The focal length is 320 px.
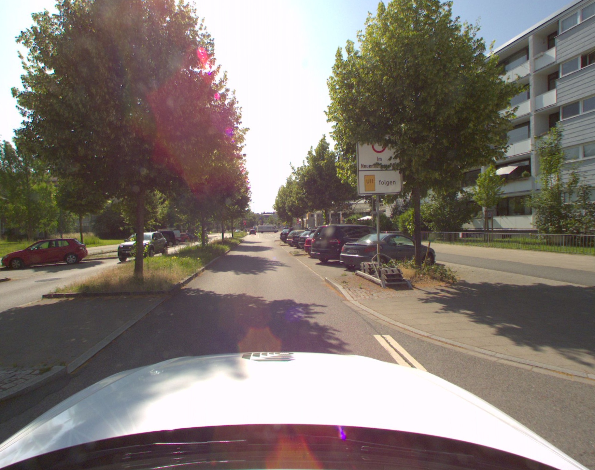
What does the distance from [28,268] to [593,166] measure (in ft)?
104

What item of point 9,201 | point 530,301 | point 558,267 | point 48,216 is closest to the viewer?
point 530,301

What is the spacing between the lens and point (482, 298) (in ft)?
21.8

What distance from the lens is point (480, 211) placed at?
91.2ft

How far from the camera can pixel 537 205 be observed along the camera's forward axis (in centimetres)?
1873

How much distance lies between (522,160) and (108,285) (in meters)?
30.4

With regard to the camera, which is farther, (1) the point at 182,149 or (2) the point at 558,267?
(2) the point at 558,267

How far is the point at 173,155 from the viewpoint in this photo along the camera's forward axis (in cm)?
772

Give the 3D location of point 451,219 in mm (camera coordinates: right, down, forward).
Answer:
(11224, -1134, 24906)

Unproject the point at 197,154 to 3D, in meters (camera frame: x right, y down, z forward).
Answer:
(-2.83, -2.21, 8.48)

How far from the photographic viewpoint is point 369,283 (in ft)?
27.7

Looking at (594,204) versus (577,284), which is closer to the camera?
(577,284)

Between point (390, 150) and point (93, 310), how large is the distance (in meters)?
7.99

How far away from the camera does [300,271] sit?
36.4 ft

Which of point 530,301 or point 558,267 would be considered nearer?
point 530,301

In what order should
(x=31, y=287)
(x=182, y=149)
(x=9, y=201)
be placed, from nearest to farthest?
1. (x=182, y=149)
2. (x=31, y=287)
3. (x=9, y=201)

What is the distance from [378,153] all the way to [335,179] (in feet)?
34.7

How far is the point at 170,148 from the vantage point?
7.06 meters

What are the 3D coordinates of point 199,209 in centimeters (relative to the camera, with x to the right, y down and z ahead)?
(-594, -152, 1825)

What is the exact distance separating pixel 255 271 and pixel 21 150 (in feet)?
24.2

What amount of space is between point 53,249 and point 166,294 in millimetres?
13344

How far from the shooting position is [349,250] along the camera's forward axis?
11552mm

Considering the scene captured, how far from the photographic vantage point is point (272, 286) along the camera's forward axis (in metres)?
8.18
